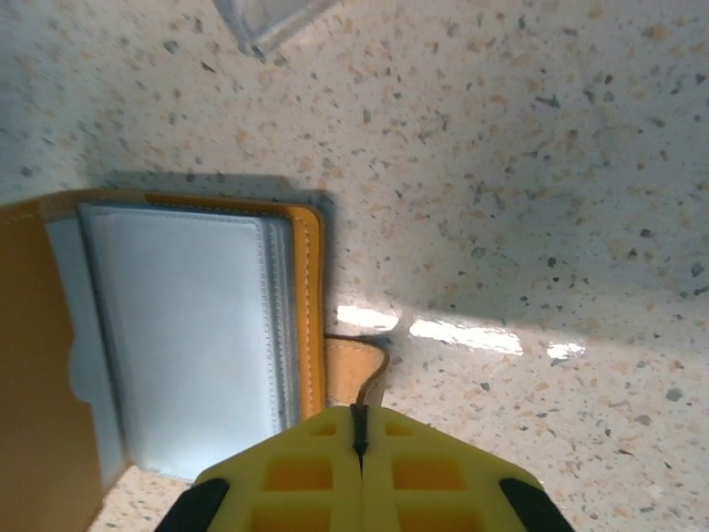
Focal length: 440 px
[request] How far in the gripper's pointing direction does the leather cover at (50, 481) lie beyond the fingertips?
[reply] 0.015 m.
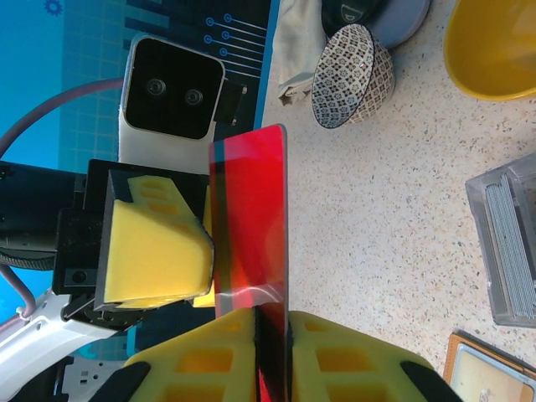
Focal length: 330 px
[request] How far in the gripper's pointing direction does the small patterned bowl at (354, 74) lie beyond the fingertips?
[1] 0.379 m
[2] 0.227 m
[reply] [1] 0.379 m
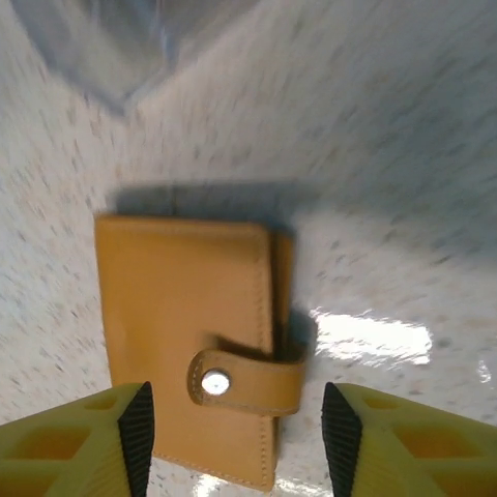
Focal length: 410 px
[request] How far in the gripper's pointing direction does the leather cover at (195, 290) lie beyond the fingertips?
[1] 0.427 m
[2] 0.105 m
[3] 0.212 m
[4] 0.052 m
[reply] [4] 0.052 m
